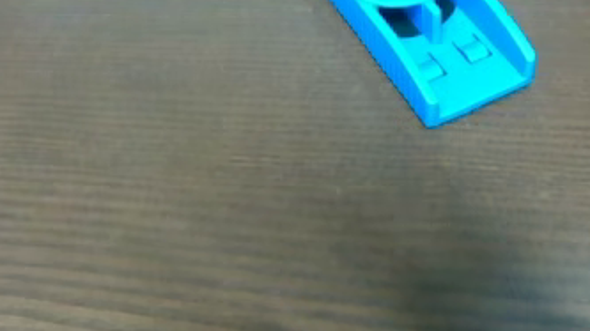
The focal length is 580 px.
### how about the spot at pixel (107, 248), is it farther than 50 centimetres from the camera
no

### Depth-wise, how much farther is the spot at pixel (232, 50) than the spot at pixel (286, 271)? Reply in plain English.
The depth gap between the spot at pixel (286, 271) and the farther spot at pixel (232, 50) is 7.2 centimetres.

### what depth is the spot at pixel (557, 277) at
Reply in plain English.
Measured from the camera, the spot at pixel (557, 277) is 18.3 centimetres away.

